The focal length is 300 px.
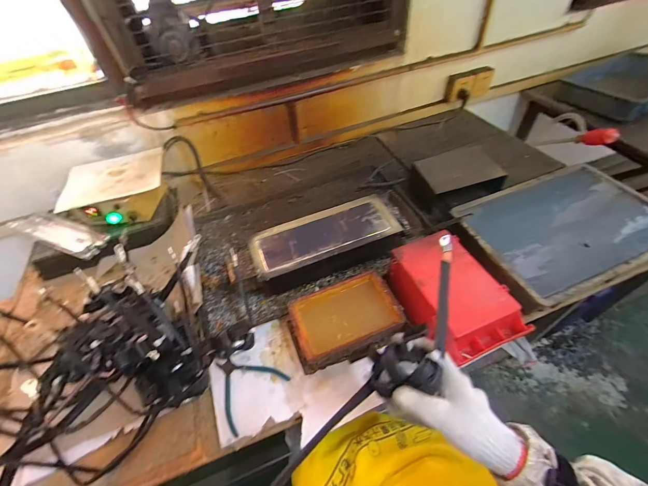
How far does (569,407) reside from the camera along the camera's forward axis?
1317mm

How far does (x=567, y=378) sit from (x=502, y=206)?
891mm

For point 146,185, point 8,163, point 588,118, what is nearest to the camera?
point 146,185

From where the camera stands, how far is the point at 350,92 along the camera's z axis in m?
1.048

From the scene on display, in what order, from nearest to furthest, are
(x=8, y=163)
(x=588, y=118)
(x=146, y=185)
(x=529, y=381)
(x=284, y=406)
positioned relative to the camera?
(x=284, y=406) < (x=146, y=185) < (x=8, y=163) < (x=588, y=118) < (x=529, y=381)

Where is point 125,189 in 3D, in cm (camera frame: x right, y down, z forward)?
(-52.5, -14.1, 78.9)

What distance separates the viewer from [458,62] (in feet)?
3.667

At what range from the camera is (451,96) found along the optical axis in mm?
1183

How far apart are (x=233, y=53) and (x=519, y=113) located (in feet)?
4.581

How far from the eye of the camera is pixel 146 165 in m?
0.841

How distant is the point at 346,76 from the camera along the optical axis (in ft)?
3.313

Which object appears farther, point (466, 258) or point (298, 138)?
point (298, 138)

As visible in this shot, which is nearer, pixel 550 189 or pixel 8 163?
pixel 8 163

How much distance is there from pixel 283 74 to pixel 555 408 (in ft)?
5.746

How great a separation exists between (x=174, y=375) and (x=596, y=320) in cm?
202.4

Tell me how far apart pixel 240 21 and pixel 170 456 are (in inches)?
41.30

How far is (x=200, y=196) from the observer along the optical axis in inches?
39.55

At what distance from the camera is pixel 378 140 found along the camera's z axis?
1160mm

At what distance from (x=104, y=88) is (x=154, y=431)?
0.907 meters

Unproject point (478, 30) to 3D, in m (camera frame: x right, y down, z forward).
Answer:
(0.523, -0.722, 1.011)

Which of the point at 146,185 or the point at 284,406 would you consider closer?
the point at 284,406

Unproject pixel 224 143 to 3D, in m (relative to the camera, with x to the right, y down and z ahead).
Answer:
(-0.334, -0.334, 1.004)

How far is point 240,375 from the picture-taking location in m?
0.591
